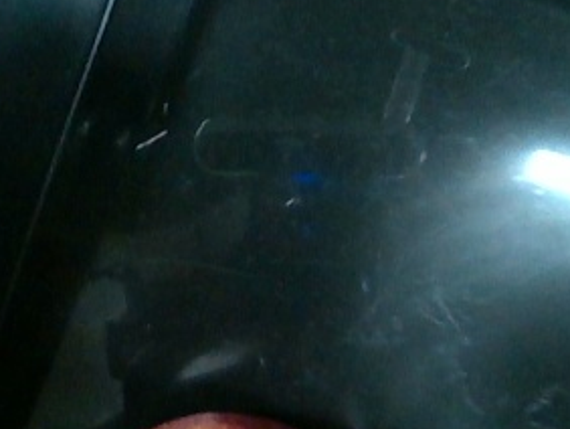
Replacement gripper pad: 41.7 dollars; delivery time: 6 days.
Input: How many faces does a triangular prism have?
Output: A triangular prism has five faces.
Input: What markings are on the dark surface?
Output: It has faint, light outlines, including a long rounded shape, along with some smudges and streaks.
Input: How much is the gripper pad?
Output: The gripper pad costs 41.7 dollars.
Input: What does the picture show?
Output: It is a dim, blurry close-up of a dark, glossy surface with faint outlines, a bright glare at the right and something reddish at the bottom edge.
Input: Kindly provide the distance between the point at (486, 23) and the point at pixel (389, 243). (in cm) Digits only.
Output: 5.5
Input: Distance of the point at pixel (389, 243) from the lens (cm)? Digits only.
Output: 19.6
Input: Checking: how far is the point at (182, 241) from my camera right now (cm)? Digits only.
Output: 19.9
